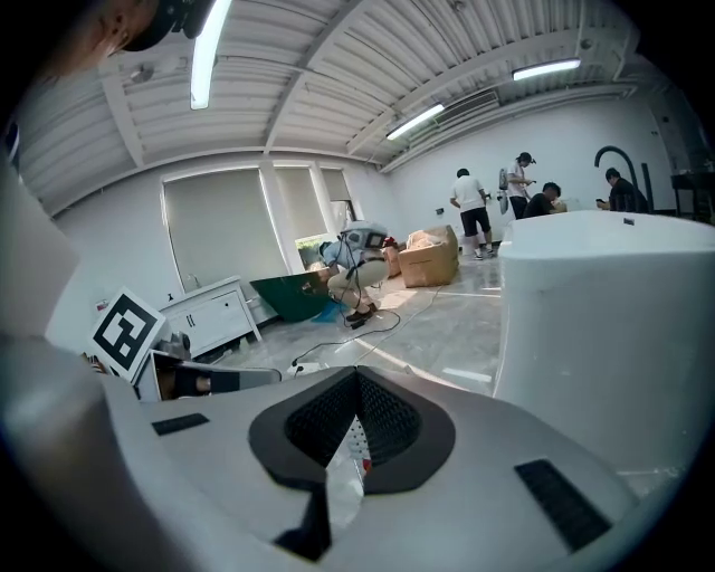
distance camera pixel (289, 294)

187.9 centimeters

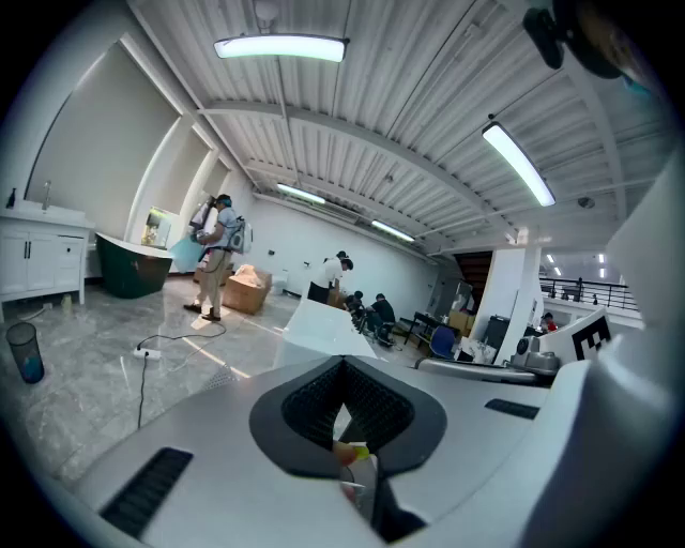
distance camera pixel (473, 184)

173.5 centimeters

